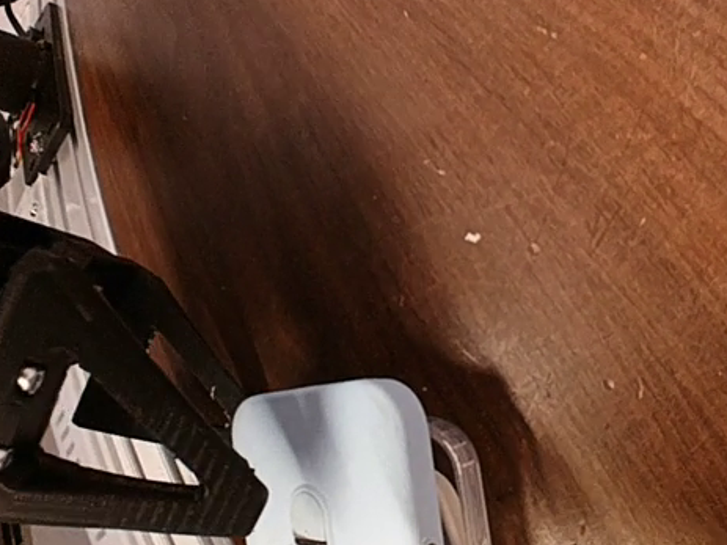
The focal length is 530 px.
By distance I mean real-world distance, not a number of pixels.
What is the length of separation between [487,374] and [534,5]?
0.117 metres

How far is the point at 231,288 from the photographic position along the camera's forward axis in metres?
0.212

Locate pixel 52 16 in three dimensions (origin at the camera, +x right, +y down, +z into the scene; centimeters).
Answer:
(-28.7, -23.3, 39.3)

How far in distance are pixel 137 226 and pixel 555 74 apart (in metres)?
0.211

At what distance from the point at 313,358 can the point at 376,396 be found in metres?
0.061

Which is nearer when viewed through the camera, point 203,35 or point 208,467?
point 208,467

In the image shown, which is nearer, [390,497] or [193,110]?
[390,497]

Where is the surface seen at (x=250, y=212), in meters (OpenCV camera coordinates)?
(-0.045, -0.024, 0.210)

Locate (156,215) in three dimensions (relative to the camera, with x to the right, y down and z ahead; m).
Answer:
(-0.102, -0.028, 0.249)

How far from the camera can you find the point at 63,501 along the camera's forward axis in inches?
3.99

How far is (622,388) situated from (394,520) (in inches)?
2.66

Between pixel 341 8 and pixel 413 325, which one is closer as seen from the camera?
pixel 413 325

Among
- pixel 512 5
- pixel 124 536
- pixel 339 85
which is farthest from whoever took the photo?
pixel 124 536

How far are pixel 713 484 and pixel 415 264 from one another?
10.8cm

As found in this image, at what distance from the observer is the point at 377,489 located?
12.1 cm

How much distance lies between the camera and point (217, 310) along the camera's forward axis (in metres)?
0.215

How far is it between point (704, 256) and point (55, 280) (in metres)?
0.152

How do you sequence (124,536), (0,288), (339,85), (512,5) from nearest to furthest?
1. (0,288)
2. (512,5)
3. (339,85)
4. (124,536)

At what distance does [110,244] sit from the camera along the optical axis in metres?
0.273

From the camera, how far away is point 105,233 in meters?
0.278

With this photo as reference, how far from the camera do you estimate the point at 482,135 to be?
15.7 cm

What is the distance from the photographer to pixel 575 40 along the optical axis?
14.2 centimetres

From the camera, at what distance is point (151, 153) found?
0.260 m
